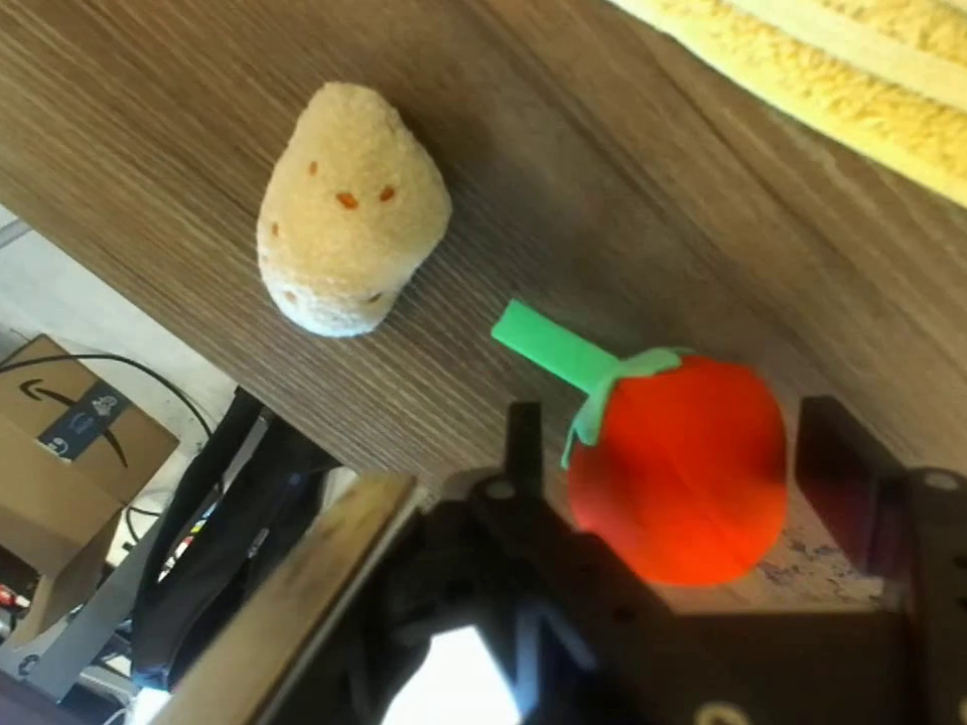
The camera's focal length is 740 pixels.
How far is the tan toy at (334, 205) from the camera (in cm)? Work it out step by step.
Physical size ≈ 3.9 cm
Edges: (276, 164), (417, 266)
Size in the image = √((417 - 276)² + (266 - 164)²) = 174 px
Depth = focal length × physical size / size in the image = 740 × 3.9 / 174 = 16.6 cm
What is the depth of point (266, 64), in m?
0.177
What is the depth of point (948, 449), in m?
0.191
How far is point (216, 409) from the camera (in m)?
1.308
